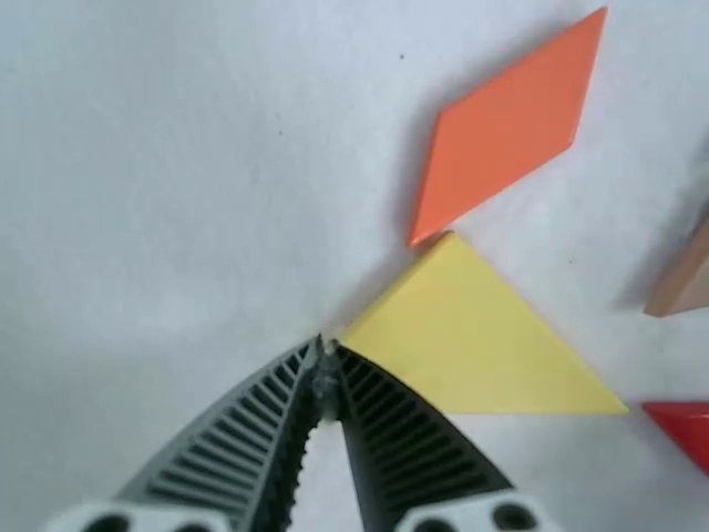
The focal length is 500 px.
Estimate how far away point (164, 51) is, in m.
0.131
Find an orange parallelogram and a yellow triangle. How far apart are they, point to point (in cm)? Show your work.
Orange parallelogram: at (511, 123), depth: about 12.4 cm
Yellow triangle: at (472, 345), depth: about 12.9 cm
Gap in the image plane: about 5.6 cm
Depth gap = 12.9 - 12.4 = 0.5 cm
Straight-line distance = sqrt(gap in the image plane^2 + depth gap^2) = sqrt(5.6^2 + 0.5^2) = 5.6 cm
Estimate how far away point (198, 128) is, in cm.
13.3
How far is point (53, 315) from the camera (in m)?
0.139
